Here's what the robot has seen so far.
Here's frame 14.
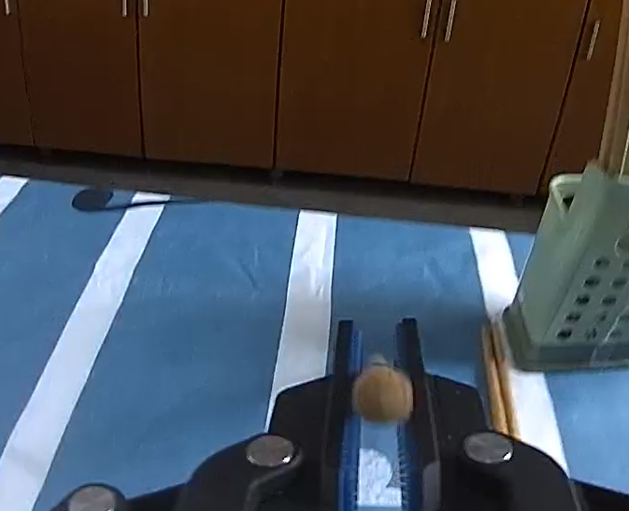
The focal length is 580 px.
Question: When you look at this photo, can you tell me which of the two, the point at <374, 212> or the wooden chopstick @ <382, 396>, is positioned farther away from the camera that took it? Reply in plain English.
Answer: the point at <374, 212>

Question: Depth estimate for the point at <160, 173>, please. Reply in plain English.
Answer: Depth: 1.62 meters.

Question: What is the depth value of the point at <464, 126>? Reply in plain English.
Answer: Approximately 1.44 meters.

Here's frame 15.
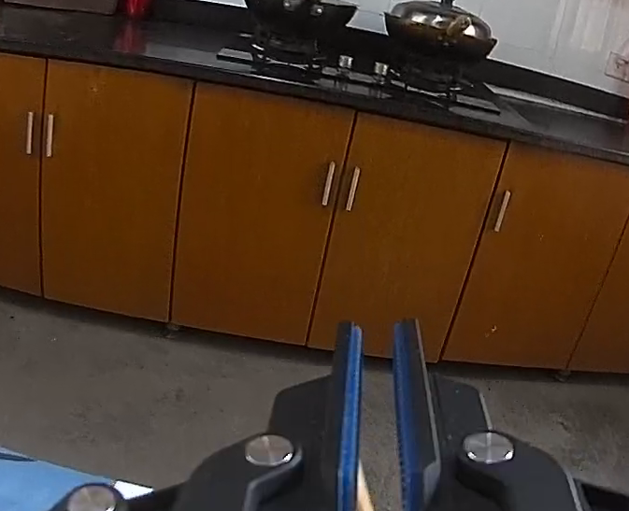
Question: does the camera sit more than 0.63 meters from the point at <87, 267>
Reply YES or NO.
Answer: YES

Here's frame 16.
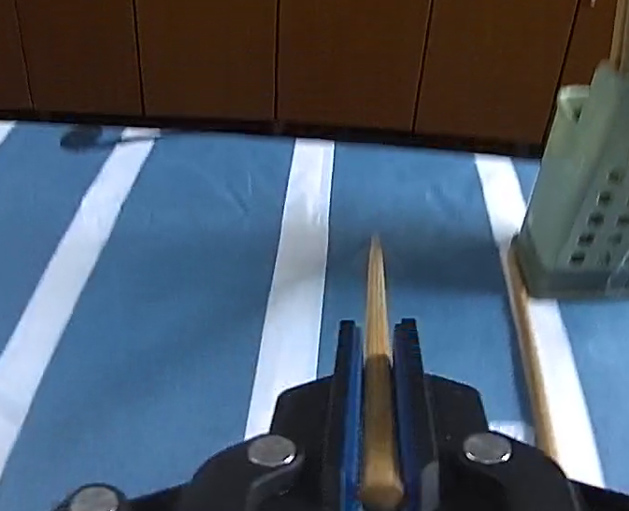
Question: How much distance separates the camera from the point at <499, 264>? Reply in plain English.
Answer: Roughly 0.33 meters.

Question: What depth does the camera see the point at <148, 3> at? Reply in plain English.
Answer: It's roughly 1.31 meters from the lens.

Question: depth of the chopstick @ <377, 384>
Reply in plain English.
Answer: 0.11 meters.

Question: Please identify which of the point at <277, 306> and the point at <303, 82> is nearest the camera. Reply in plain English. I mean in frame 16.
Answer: Looks like the point at <277, 306>.

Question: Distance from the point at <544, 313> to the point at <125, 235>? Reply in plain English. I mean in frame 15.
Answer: My estimate is 1.14 meters.

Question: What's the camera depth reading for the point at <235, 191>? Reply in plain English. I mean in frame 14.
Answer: It's 1.58 meters away.

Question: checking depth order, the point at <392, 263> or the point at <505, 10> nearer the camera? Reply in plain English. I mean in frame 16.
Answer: The point at <392, 263> is nearer the lens.

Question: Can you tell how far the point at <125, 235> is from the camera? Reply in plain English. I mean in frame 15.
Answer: That's 1.40 meters.

